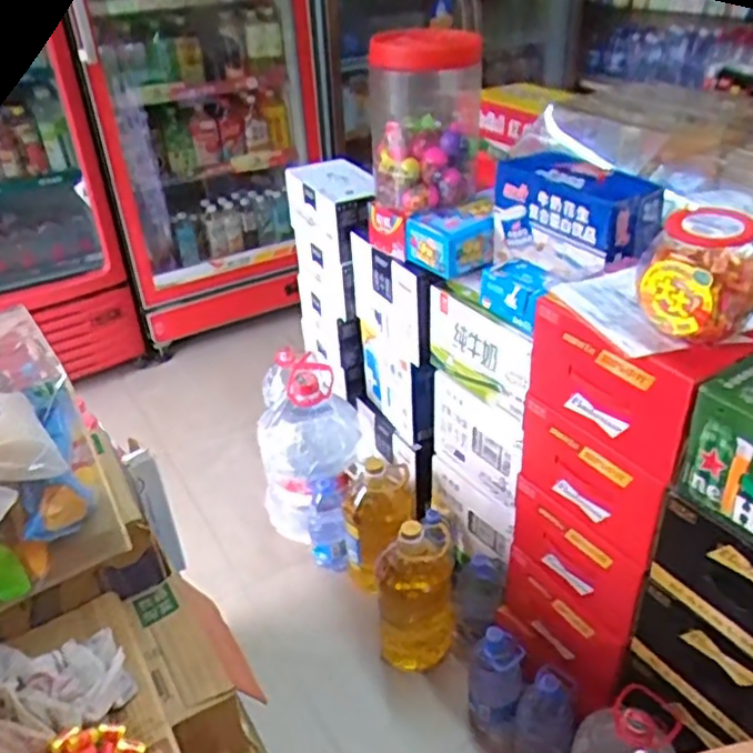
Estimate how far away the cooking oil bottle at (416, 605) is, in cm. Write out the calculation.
Edge pixels: (413, 520), (418, 672)
Real size ≈ 31.4 cm
Size in the image = √((418 - 413)² + (672 - 520)²) = 152 px
Focal length ≈ 720 px
Depth = focal length × real size / size in the image = 720 × 31.4 / 152 = 148.7 cm
